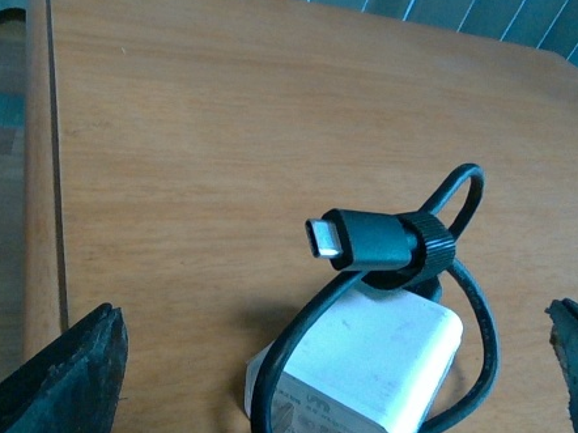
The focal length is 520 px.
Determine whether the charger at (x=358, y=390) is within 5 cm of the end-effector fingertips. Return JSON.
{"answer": true}
